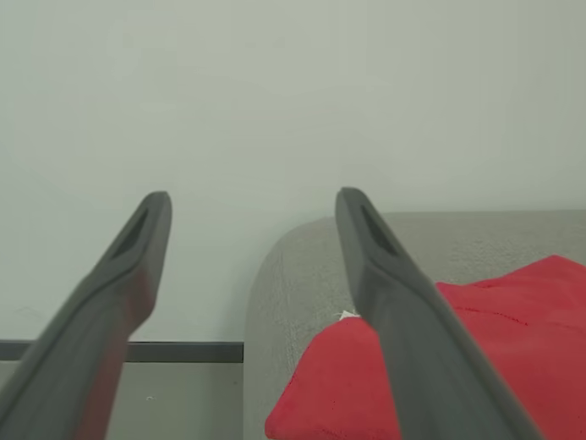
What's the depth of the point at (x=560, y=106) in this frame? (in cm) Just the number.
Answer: 48.0
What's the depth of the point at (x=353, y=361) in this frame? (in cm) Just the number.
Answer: 23.3
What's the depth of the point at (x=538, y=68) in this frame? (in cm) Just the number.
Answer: 45.4
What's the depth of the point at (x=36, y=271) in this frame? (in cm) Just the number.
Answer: 57.9
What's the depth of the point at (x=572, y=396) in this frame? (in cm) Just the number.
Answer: 16.4
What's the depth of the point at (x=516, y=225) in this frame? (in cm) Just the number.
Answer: 45.7
